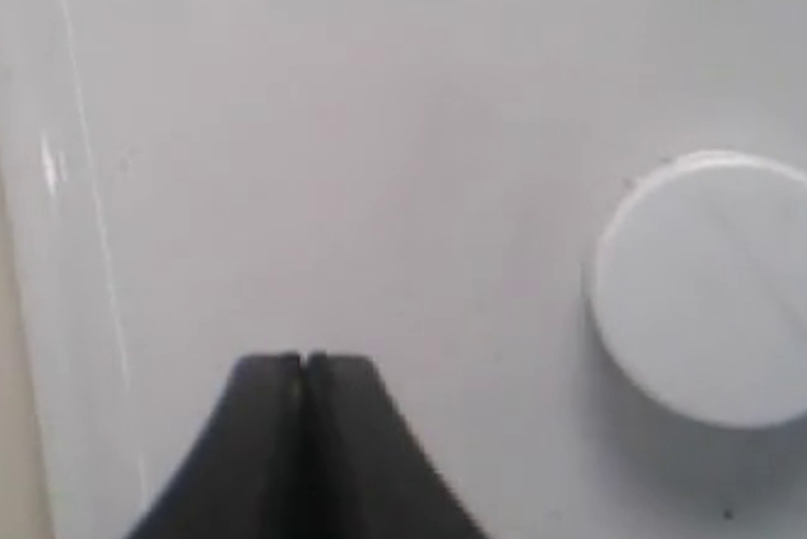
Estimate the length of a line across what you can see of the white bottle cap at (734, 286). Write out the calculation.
Real size ≈ 3.8 cm
Edges: (701, 421), (766, 161)
Apparent size = sqrt((766 - 701)^2 + (421 - 161)^2) = 268 px
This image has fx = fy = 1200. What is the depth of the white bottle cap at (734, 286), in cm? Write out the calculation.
Depth = focal length * real size / apparent size = 1200 * 3.8 / 268 = 17.0 cm
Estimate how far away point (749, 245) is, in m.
0.17
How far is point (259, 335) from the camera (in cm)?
20.0
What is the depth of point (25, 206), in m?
0.21
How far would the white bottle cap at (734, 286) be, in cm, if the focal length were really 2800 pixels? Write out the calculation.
Depth = focal length * real size / apparent size = 2800 * 3.8 / 268 = 39.7 cm
